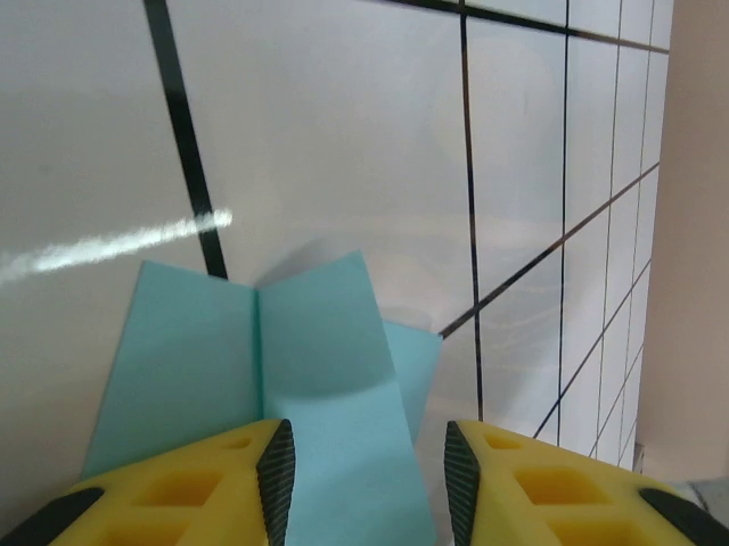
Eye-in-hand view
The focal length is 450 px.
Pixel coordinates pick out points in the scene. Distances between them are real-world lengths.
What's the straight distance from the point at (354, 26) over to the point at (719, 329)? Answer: 602 millimetres
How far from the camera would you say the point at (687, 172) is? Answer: 489 millimetres
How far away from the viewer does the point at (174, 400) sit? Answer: 81 millimetres
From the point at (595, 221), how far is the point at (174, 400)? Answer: 279 millimetres
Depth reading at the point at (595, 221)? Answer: 284 millimetres
